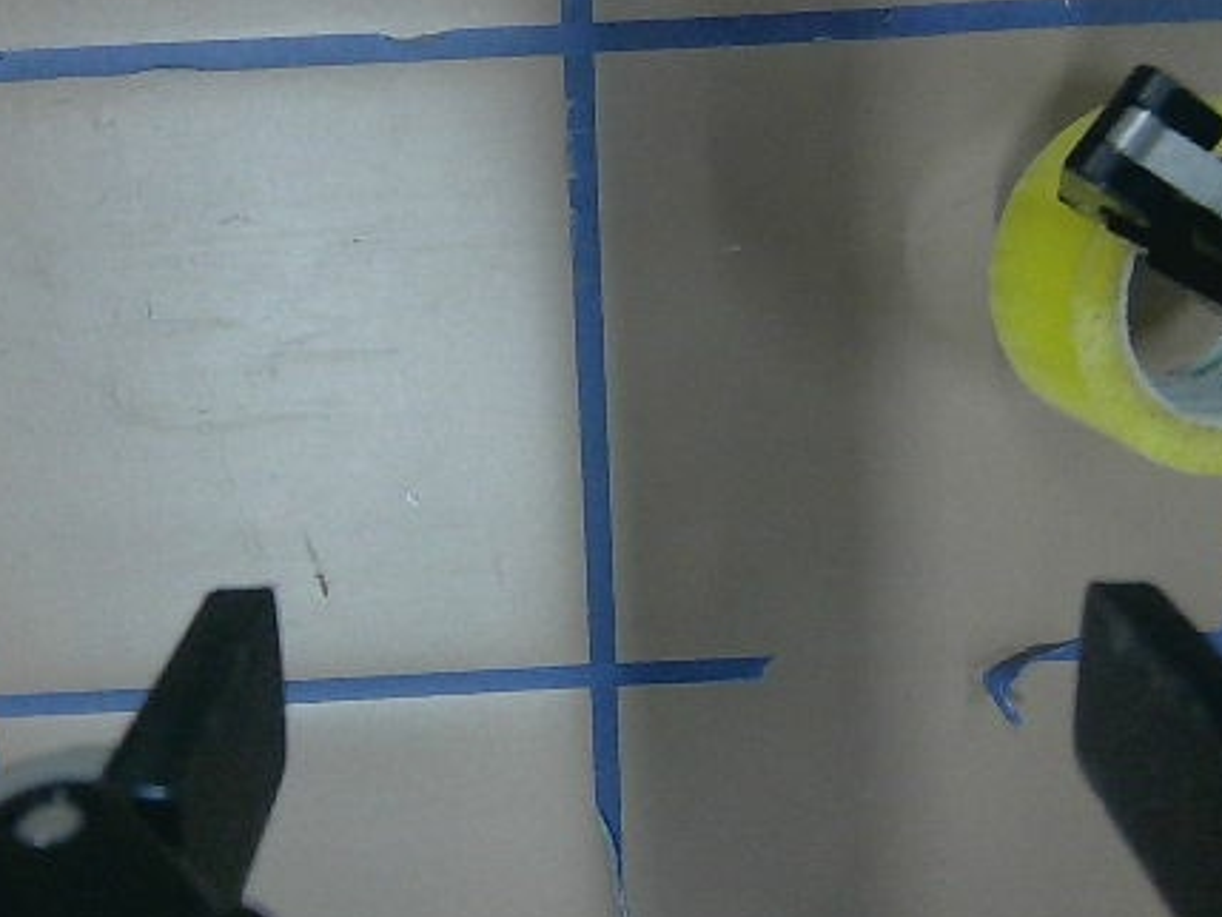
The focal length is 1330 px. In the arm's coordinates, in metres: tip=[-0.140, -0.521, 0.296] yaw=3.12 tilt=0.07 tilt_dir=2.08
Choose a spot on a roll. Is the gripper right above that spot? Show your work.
Roll: pixel (1061, 274)
Going straight down, the gripper lands at: (602, 171)
Error right in the image ≈ 0.128 m
Error up in the image ≈ -0.018 m
Image right, in the arm's axes = (cos(yaw), sin(yaw)) = (cos(3.12), sin(3.12)) = (-1.000, 0.022)
Image up, in the arm's axes = (-sin(yaw), cos(yaw)) = (-0.022, -1.000)
Move = error right × image right + error up × image up = 0.128 × (-1.000, 0.022) + (-0.018) × (-0.022, -1.000) = (-0.128, 0.021) m
Goal = tip + move = (-0.140, -0.521) + (-0.128, 0.021) = (-0.268, -0.500) m
Distance to move = √((-0.128)² + 0.021²) = 0.130 m
Lined up (within 0.02 m)? 0.130 ≥ 0.02, so no
